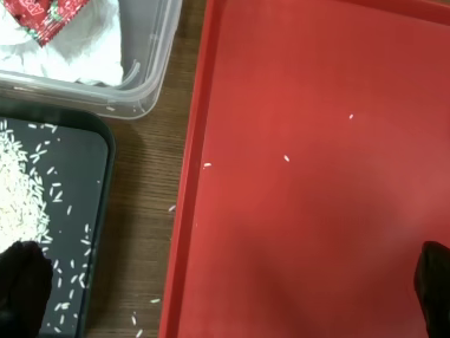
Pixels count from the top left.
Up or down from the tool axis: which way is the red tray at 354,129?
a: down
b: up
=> a
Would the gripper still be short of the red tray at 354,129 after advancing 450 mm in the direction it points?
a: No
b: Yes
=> a
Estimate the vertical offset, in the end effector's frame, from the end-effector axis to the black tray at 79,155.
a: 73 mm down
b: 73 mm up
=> a
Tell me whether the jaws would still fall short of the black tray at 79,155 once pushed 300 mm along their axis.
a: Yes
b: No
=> b
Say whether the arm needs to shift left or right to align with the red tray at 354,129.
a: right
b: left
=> a
